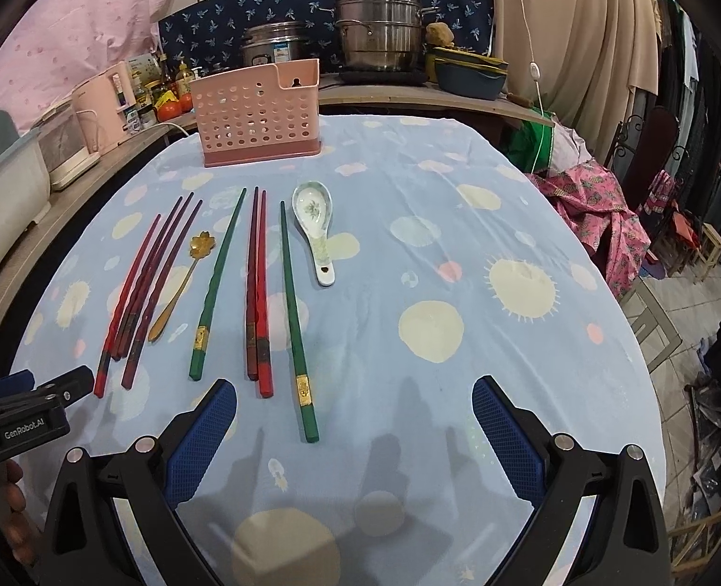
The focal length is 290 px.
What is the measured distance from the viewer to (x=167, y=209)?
12.07 inches

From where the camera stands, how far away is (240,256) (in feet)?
0.80

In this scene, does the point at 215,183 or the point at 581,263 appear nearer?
the point at 581,263

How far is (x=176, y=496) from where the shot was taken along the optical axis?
54 mm

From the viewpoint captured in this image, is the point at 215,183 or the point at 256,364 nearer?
the point at 256,364

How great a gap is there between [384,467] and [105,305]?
0.928 feet

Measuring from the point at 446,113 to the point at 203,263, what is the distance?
2.401 feet

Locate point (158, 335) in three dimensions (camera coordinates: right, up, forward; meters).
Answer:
(-0.154, -0.031, 0.183)

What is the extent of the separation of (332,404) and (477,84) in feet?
2.93

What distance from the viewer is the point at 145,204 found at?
1.053 ft

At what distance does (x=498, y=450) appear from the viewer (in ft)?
0.27

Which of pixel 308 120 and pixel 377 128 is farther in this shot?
pixel 377 128

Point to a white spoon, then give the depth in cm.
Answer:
(315, 233), 25.5 cm

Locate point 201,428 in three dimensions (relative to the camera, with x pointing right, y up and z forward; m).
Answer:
(-0.051, -0.044, 0.077)

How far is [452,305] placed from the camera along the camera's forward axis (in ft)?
0.68

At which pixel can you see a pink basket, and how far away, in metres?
(259,119), 0.340 metres

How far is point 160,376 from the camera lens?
6.49 inches

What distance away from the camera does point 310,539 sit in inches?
4.14

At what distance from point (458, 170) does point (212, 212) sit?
0.31m
